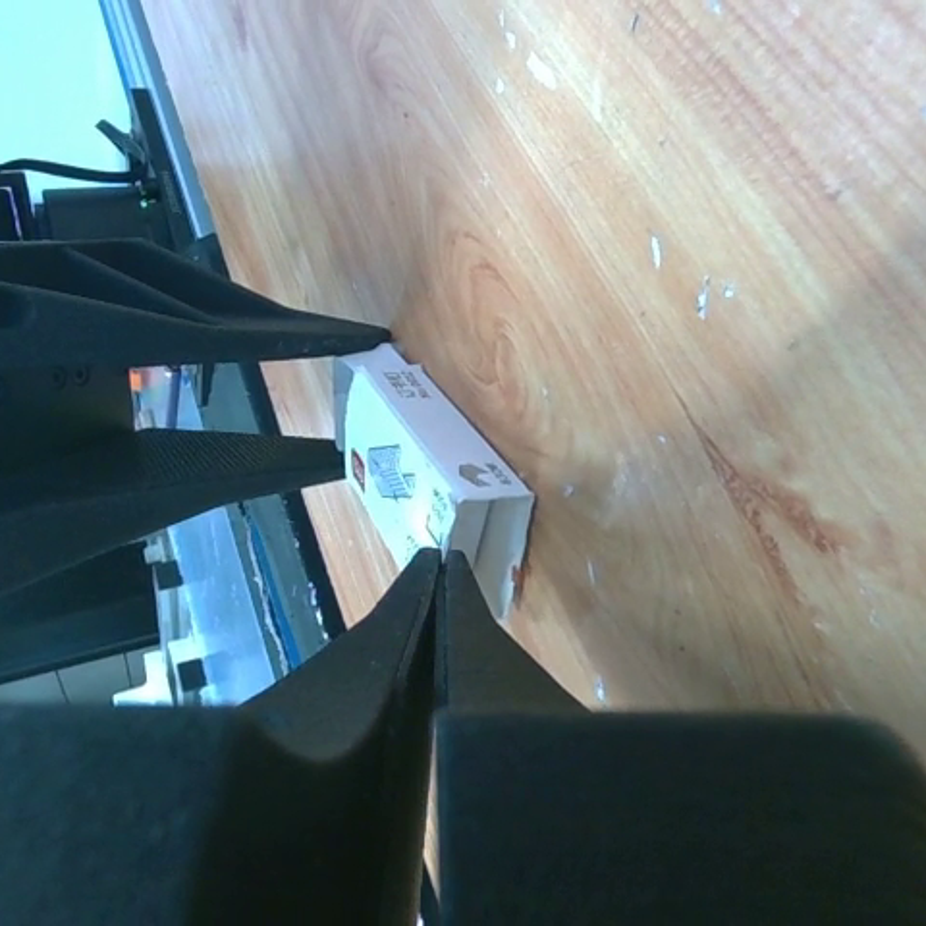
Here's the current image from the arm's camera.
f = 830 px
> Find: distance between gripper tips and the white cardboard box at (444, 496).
0.013 m
